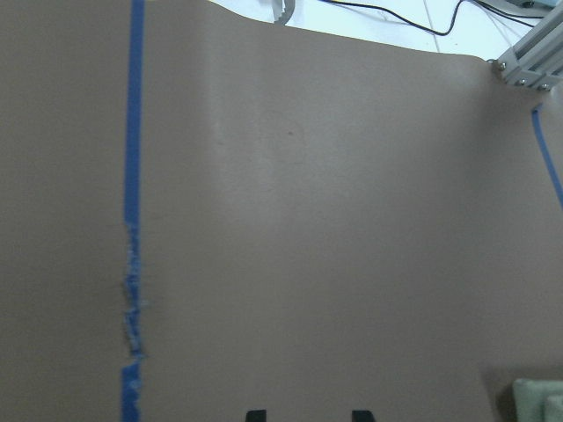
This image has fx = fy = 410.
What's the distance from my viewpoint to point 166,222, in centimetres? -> Roughly 27.7 centimetres.
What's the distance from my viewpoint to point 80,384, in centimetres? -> Roughly 22.7 centimetres.
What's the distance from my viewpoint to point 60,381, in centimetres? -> Roughly 22.5 centimetres.
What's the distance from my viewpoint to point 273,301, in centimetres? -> Roughly 27.7 centimetres.
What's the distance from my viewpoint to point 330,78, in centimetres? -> Roughly 37.0 centimetres.
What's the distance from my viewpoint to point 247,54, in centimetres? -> Roughly 35.2 centimetres.
